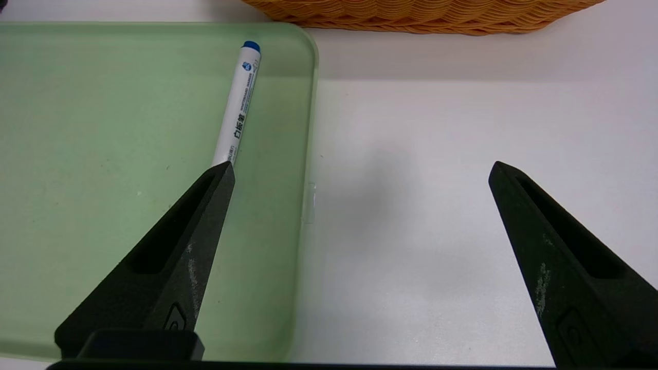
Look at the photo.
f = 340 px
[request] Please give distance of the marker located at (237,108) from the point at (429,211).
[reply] Roughly 16.6 centimeters.
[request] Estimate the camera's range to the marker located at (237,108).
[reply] Roughly 25.9 centimeters.
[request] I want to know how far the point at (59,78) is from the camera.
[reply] Roughly 30.1 centimeters.
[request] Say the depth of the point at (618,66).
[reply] Roughly 26.2 centimeters.
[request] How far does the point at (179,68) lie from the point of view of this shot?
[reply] Roughly 29.3 centimeters.
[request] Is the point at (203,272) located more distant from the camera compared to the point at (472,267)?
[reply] No.
